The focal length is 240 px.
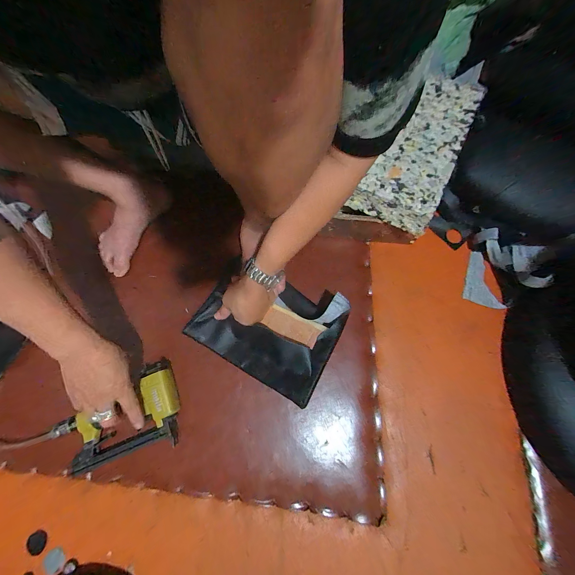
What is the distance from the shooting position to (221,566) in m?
0.381

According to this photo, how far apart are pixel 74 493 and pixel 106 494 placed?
0.056m

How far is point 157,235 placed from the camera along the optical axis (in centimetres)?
58.2

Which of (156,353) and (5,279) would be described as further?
(156,353)

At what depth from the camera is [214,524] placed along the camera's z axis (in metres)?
0.405

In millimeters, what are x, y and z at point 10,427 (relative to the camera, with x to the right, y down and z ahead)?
(-509, 256, 447)

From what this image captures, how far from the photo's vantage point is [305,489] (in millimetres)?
423

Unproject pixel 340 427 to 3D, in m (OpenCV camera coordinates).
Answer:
(0.097, 0.256, 0.445)

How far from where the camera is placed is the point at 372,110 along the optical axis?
219mm

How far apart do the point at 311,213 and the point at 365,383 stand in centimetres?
34.3

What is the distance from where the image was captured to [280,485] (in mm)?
423

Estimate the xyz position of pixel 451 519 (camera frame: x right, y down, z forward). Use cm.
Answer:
(26.8, 37.7, 39.6)

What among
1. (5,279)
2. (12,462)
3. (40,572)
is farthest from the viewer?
(12,462)

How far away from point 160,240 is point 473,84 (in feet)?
2.539

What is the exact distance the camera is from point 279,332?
483 mm

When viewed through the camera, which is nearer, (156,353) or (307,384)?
(307,384)

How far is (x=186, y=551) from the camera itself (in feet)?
1.278

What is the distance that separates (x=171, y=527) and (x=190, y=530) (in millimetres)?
34

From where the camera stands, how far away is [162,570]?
383 mm

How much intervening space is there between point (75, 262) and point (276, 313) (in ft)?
1.811

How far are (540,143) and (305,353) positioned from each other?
47.7 centimetres

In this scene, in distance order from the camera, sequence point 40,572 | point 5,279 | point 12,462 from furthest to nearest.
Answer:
point 12,462 → point 40,572 → point 5,279
